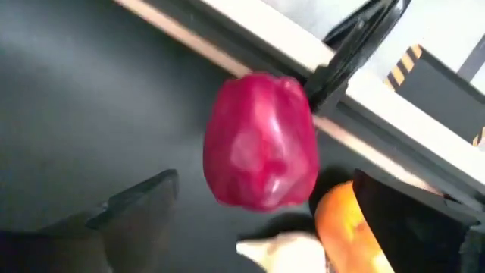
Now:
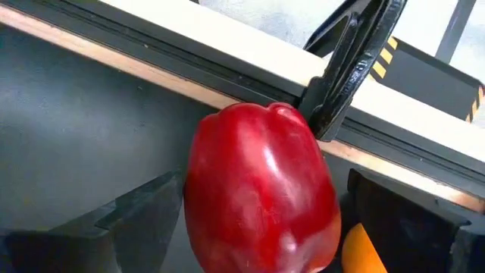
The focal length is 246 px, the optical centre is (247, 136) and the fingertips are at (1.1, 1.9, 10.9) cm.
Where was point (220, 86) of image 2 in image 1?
[246, 59]
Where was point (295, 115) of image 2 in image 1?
[299, 90]
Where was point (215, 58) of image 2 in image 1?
[244, 36]
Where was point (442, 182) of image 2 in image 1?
[409, 170]
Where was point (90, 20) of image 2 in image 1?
out of view
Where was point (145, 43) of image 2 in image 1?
[192, 14]
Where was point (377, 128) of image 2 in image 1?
[364, 116]
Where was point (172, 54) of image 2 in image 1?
[211, 27]
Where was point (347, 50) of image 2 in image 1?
[351, 48]
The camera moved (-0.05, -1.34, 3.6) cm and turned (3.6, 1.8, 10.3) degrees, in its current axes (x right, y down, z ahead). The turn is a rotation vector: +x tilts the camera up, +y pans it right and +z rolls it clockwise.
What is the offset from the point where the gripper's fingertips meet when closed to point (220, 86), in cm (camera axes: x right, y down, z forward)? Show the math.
Match in image 1: (246, 59)
Lens distortion: small
Corrected for the turn = (246, 59) rotated by (-3.6, -1.8, -10.3) degrees = (226, 78)
Shift in y = 78 - 86 = -8 px, too small to triangulate
Depth by eye ≈ 13.9 cm
Right of the camera = (x - centre x) × depth / focal length = (220 - 247) × 13.9 / 246 = -1.5 cm
Down from the camera = (y - centre y) × depth / focal length = (86 - 136) × 13.9 / 246 = -2.8 cm
From the fingertips = (right, down, depth) - fingertips = (-1.5, -2.8, 13.9) - (1.1, 1.9, 10.9) = (-2.6, -4.7, 3.0) cm
Between the fingers? no
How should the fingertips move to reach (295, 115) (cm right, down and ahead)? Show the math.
Match in image 1: (299, 90)
Lens distortion: small
Corrected for the turn = (299, 90) rotated by (-3.6, -1.8, -10.3) degrees = (283, 98)
Shift in y = 98 - 115 = -17 px
Pixels from centre = 98 - 136 = -38 px
Depth = (focal length × move down - pixels from centre × move ahead) / shift = (246 × (-1.34) - (-38) × 3.6) / (-17) = (-329.64 - (-136.8)) / (-17) = -192.84 / (-17) = 11.3 cm
Right of the camera = (x - centre x) × depth / focal length = (295 - 247) × 11.3 / 246 = 2.2 cm
Down from the camera = (y - centre y) × depth / focal length = (115 - 136) × 11.3 / 246 = -1.0 cm
From the fingertips = (right, down, depth) - fingertips = (2.2, -1.0, 11.3) - (1.1, 1.9, 10.9) = (1.1, -2.9, 0.4) cm
Between the fingers? no
